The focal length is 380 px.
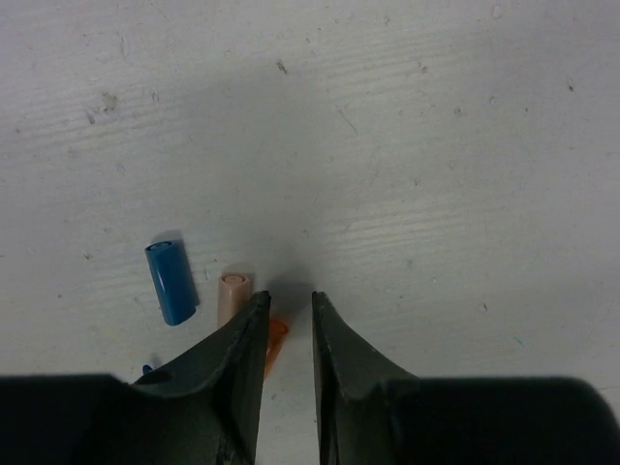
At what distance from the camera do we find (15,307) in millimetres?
147

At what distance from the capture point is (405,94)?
5.34 inches

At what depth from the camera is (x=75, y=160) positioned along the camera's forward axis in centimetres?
13.3

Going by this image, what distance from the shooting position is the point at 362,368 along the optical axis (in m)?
0.077

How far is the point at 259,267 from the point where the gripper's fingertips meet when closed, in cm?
1.9

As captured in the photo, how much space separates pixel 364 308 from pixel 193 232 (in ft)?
0.251

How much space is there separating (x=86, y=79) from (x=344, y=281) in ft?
0.386

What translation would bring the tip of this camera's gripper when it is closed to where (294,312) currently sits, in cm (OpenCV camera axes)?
(-0.1, 0.8, 1.0)

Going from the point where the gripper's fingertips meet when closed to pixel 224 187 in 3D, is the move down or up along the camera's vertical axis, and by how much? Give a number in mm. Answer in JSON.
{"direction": "up", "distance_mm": 42}

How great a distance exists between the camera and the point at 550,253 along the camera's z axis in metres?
0.161

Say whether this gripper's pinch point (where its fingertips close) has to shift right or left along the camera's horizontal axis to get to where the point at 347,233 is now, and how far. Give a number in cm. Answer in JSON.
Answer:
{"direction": "right", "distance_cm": 2.0}

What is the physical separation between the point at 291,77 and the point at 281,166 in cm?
3.1

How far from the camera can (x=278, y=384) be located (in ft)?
0.554

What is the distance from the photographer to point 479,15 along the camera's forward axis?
130 mm

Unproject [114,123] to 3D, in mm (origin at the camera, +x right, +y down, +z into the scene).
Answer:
(-70, -39, 130)

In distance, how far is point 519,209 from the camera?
15.3cm

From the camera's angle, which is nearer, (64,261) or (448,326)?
(64,261)

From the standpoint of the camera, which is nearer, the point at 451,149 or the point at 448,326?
the point at 451,149

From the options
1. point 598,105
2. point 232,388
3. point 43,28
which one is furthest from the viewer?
point 598,105

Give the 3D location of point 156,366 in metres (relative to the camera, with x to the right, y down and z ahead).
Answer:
(-0.068, 0.056, 0.160)

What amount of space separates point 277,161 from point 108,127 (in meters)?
0.060

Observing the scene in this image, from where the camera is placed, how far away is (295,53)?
12.9 cm

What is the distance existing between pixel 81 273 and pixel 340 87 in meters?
0.121

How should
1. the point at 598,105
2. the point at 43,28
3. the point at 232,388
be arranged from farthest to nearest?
the point at 598,105, the point at 43,28, the point at 232,388

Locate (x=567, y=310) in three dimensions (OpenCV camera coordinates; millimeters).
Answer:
(115, 34, 170)

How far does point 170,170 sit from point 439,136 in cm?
10.0
